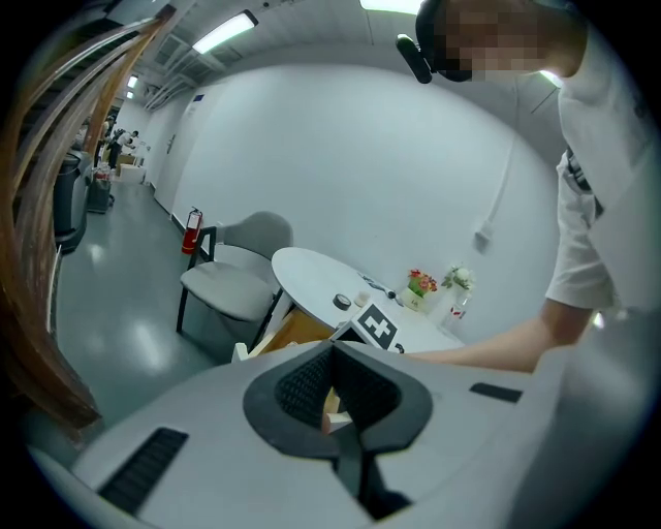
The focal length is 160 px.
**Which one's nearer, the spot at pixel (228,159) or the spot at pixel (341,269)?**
the spot at pixel (341,269)

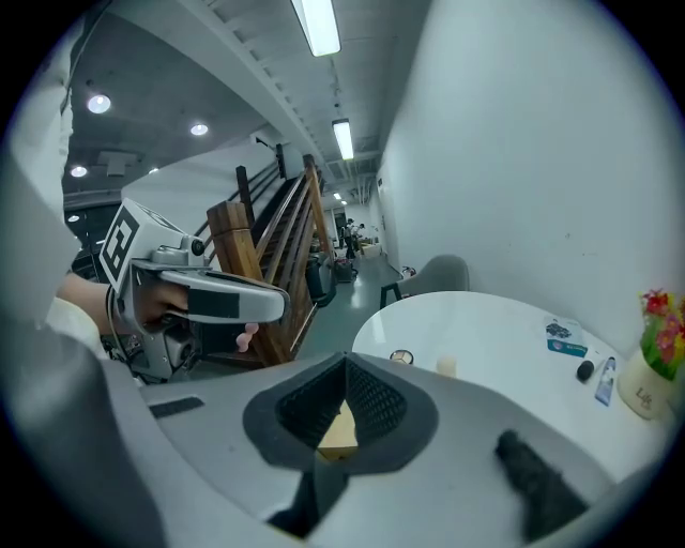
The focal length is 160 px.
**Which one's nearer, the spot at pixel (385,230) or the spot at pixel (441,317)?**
the spot at pixel (441,317)

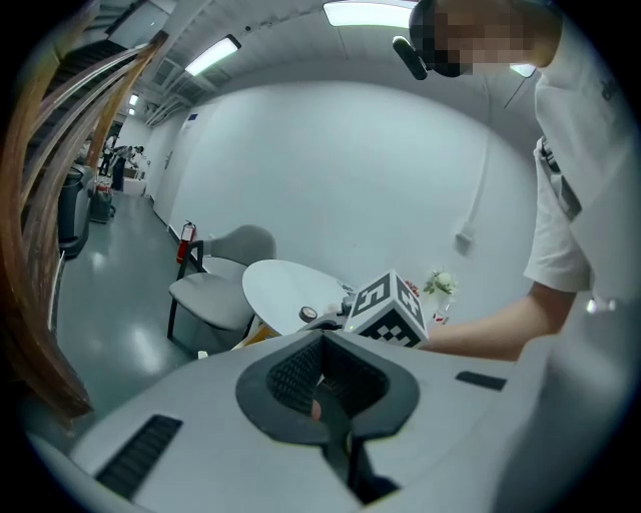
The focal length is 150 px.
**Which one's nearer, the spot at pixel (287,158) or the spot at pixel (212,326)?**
the spot at pixel (212,326)

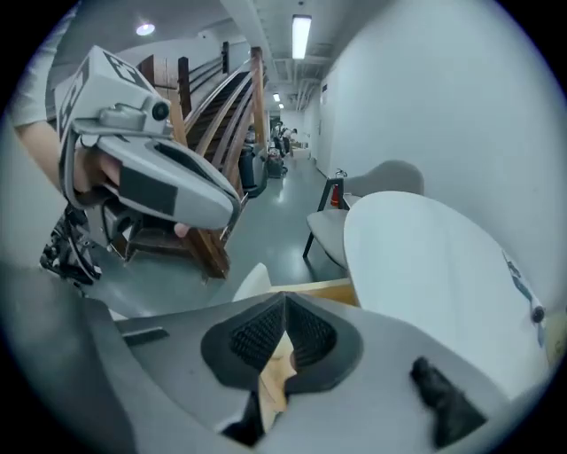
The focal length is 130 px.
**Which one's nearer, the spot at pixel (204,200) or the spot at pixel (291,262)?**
the spot at pixel (204,200)

